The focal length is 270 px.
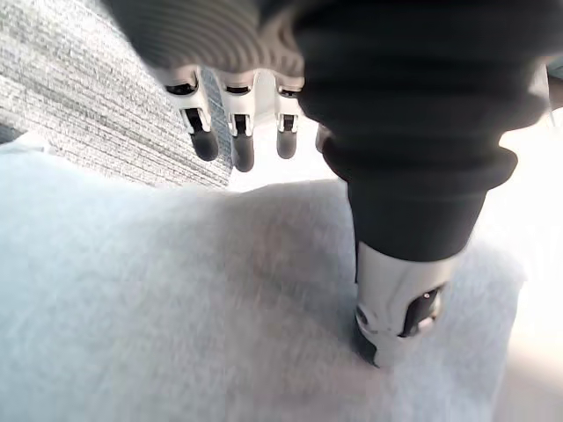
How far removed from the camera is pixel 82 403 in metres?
0.08

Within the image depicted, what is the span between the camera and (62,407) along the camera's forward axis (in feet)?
0.26

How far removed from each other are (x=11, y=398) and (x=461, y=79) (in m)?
0.14

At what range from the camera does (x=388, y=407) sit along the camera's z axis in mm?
96

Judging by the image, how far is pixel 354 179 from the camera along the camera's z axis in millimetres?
62

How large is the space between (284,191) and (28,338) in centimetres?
11.0

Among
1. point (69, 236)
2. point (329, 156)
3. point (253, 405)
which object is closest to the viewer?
point (329, 156)

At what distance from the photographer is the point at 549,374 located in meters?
0.12

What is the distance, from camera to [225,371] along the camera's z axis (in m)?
0.09

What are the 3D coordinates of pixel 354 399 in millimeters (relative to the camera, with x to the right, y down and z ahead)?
(24, 64, 94)

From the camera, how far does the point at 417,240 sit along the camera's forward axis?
0.209ft

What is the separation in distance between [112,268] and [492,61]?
13.1 centimetres

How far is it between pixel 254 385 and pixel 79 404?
5.4 centimetres

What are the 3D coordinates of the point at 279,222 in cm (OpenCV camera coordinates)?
(-0.4, 0.2, 11.9)

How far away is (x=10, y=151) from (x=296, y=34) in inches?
7.73

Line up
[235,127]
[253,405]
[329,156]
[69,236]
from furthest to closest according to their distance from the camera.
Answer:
[235,127], [69,236], [253,405], [329,156]

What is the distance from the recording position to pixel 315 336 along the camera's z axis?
0.329 ft

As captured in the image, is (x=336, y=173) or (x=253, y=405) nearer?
(x=336, y=173)

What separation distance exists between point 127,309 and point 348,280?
8.6 cm

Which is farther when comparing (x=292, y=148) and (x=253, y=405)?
(x=292, y=148)

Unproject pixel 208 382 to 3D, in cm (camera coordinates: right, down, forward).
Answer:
(-2.6, 5.4, 8.8)

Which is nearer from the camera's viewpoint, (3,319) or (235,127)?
(3,319)

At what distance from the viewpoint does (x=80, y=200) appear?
0.13 metres
